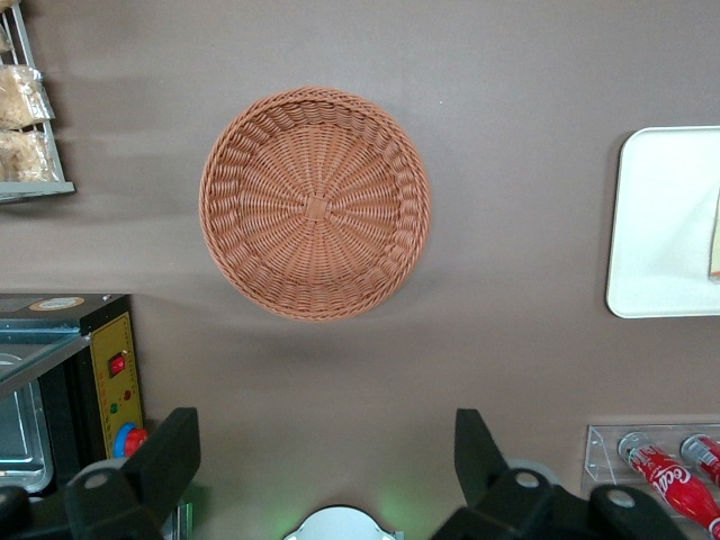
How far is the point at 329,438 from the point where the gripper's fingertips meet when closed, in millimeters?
562

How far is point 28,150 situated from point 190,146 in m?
0.19

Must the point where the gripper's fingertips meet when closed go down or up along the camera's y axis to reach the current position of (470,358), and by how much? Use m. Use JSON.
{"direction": "down", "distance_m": 0.072}

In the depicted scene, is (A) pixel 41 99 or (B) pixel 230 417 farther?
(B) pixel 230 417

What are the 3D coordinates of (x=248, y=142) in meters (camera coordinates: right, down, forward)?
(-0.146, -0.170, 0.553)

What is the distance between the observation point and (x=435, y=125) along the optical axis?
580mm

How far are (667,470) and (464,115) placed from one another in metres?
0.57

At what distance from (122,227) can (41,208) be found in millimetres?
113

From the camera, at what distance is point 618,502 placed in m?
0.09

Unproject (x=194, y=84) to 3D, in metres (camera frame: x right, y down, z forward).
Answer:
(-0.221, -0.250, 0.568)

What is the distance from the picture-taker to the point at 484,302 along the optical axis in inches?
25.05

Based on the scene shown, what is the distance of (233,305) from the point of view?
2.088 ft

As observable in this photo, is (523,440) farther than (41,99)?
Yes

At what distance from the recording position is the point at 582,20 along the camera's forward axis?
0.55m

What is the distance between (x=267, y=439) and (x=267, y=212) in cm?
35.8

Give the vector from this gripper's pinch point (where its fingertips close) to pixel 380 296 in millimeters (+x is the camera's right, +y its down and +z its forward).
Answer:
(35, -25, 411)

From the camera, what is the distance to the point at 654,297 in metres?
0.63

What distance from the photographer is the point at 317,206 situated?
592 mm

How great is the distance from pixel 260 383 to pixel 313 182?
0.31 meters

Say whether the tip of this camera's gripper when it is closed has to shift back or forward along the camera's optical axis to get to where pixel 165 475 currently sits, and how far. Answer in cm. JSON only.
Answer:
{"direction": "back", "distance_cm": 4.0}

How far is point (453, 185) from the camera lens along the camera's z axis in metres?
0.60

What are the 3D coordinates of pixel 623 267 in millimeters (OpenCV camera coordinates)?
(373, -13, 621)

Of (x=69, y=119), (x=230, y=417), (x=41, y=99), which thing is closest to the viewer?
(x=41, y=99)

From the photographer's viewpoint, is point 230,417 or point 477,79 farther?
point 230,417

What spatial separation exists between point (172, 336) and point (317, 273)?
24.2 centimetres

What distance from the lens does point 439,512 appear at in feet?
2.35

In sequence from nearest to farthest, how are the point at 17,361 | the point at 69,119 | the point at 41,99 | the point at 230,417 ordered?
the point at 17,361 < the point at 41,99 < the point at 69,119 < the point at 230,417
